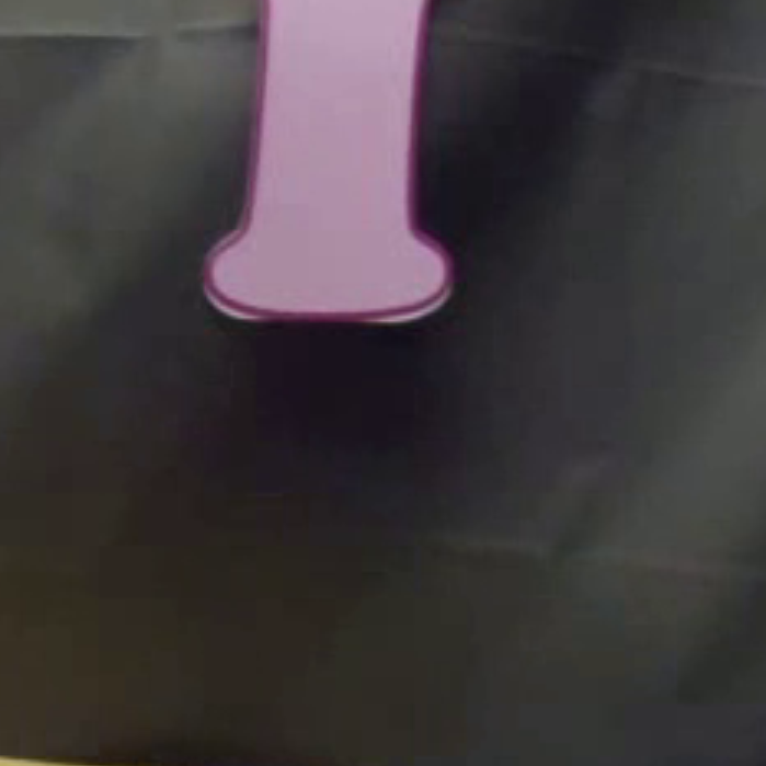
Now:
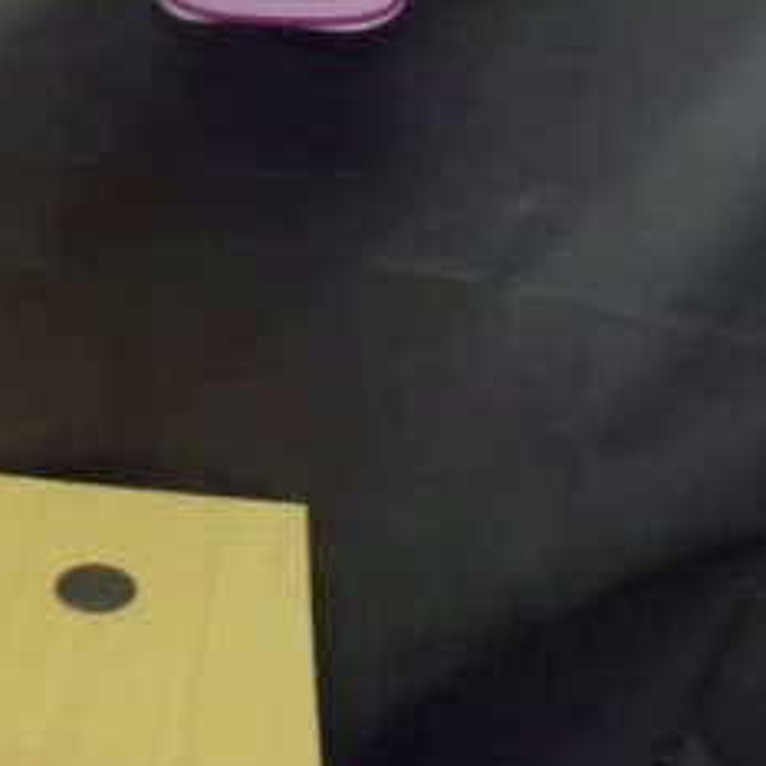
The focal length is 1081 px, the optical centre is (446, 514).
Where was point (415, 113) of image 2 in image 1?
[470, 394]
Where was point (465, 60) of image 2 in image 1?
[513, 336]
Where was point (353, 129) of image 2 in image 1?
[410, 415]
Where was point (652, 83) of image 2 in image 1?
[694, 338]
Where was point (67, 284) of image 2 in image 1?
[136, 579]
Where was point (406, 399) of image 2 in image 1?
[484, 672]
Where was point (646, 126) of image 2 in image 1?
[692, 381]
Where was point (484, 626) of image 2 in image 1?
out of view
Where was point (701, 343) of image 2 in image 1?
[765, 587]
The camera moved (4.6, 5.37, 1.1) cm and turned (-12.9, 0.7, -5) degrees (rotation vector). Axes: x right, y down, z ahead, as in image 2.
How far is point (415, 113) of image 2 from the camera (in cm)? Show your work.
In image 1: (470, 394)
Lens distortion: too large to triangulate
Depth: about 72.3 cm
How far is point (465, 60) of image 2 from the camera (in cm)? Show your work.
In image 1: (513, 336)
Lens distortion: too large to triangulate
Depth: about 70.8 cm
